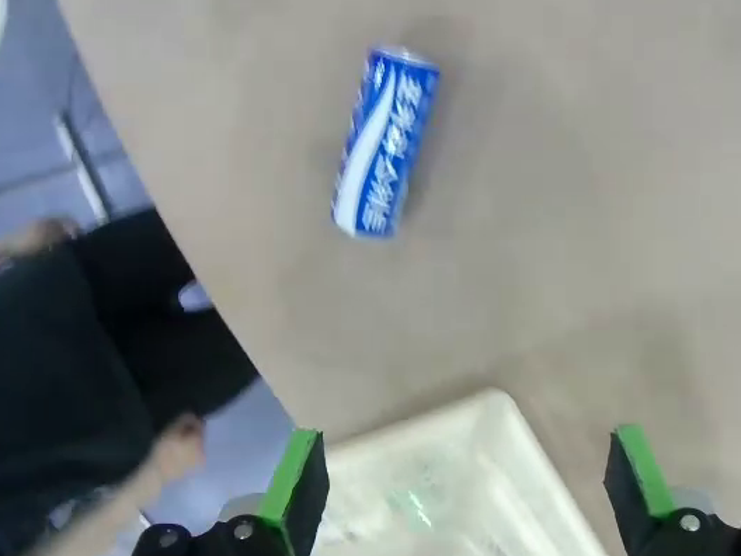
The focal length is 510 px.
What distance separates the blue can from the camera? A rough figure will do.

~32 centimeters.

Looking at the picture, what's the actual width of the blue can? A rough figure will do.

~5 centimeters.

